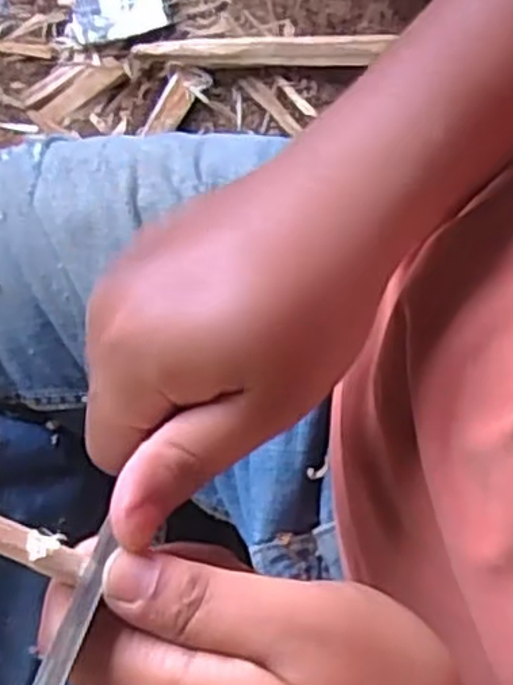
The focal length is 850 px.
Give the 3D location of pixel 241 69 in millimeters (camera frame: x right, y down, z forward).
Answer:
(-14, -259, 790)

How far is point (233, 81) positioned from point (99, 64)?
0.130m

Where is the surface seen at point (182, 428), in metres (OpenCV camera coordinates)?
(-0.023, 0.026, 0.265)

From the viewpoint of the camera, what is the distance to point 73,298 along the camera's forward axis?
51.0 cm

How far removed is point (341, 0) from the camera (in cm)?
79.3

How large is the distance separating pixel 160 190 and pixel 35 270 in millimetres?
89

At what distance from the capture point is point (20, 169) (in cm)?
53.4

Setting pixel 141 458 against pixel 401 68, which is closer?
pixel 141 458

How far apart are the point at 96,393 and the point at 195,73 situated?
1.912ft

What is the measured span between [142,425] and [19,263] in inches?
10.54

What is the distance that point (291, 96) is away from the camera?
796 mm

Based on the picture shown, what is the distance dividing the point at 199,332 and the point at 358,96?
107 millimetres

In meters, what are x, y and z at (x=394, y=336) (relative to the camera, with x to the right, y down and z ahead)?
(0.056, -0.003, 0.343)

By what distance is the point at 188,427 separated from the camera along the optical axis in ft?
0.870

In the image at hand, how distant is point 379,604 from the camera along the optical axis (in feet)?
0.854

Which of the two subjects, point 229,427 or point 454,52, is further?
point 454,52

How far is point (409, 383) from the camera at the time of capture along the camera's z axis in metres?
0.325

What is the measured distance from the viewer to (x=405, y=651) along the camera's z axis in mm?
250

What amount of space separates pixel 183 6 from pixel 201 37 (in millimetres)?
41

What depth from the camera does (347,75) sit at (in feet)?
2.577
